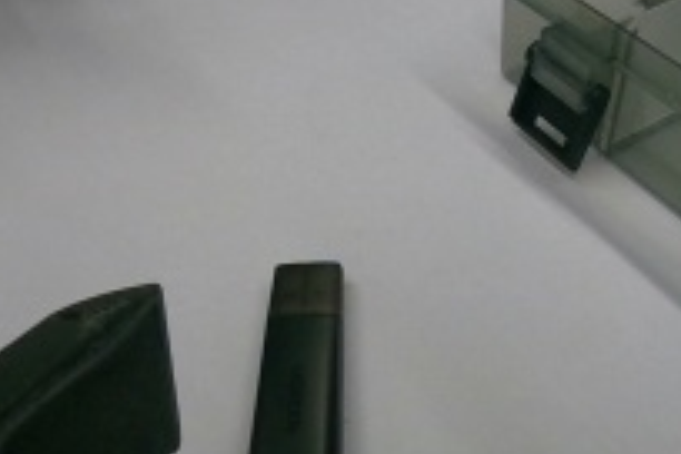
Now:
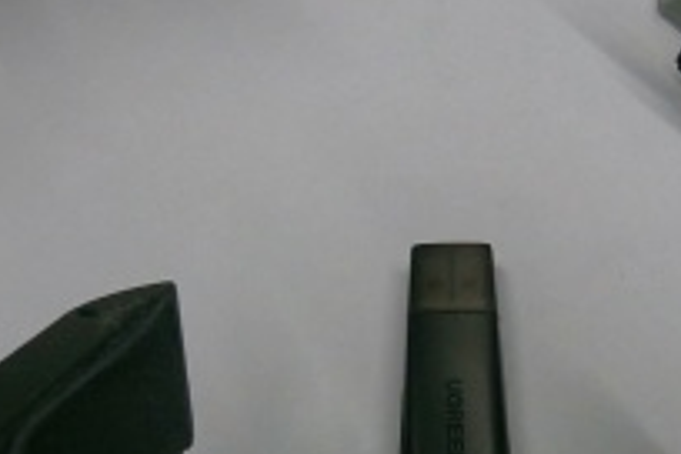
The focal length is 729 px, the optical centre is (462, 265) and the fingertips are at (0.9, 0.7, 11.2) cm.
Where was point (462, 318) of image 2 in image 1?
[310, 320]
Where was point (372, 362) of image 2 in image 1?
[239, 360]
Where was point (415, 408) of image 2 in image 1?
[266, 391]
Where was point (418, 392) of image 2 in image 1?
[270, 378]
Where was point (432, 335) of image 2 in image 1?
[284, 334]
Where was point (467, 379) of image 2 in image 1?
[309, 366]
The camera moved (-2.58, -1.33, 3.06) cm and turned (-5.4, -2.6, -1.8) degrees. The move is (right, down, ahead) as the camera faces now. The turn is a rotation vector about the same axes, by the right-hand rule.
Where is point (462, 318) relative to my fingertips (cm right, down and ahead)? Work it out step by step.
Same point in image 1: (310, 320)
Lens distortion: small
Without the rotation = (310, 320) rotated by (5.4, 2.6, 1.8) degrees = (344, 247)
Disparity in x = 344 - 462 = -118 px
Pixels from centre = 344 - 462 = -118 px
Depth = (focal length * move right - pixels from centre * move ahead) / disparity = (729 * (-2.58) - (-118) * 3.06) / (-118) = (-1880.82 - (-361.08)) / (-118) = -1519.74 / (-118) = 12.9 cm
Right of the camera = (x - centre x) * depth / focal length = (462 - 462) * 12.9 / 729 = 0.0 cm
Down from the camera = (y - centre y) * depth / focal length = (318 - 265) * 12.9 / 729 = 0.9 cm
From the fingertips = (right, down, depth) - fingertips = (0.0, 0.9, 12.9) - (0.9, 0.7, 11.2) = (-0.9, 0.2, 1.7) cm
If I closed now, would that point be between the fingertips? maybe
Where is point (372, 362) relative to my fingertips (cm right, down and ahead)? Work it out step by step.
Same point in image 1: (239, 360)
Lens distortion: small
Without the rotation = (239, 360) rotated by (5.4, 2.6, 1.8) degrees = (274, 284)
Disparity in x = 274 - 372 = -98 px
Pixels from centre = 274 - 462 = -188 px
Depth = (focal length * move right - pixels from centre * move ahead) / disparity = (729 * (-2.58) - (-188) * 3.06) / (-98) = (-1880.82 - (-575.28)) / (-98) = -1305.54 / (-98) = 13.3 cm
Right of the camera = (x - centre x) * depth / focal length = (372 - 462) * 13.3 / 729 = -1.6 cm
Down from the camera = (y - centre y) * depth / focal length = (362 - 265) * 13.3 / 729 = 1.8 cm
From the fingertips = (right, down, depth) - fingertips = (-1.6, 1.8, 13.3) - (0.9, 0.7, 11.2) = (-2.5, 1.1, 2.1) cm
If I closed now, would that point be between the fingertips? no
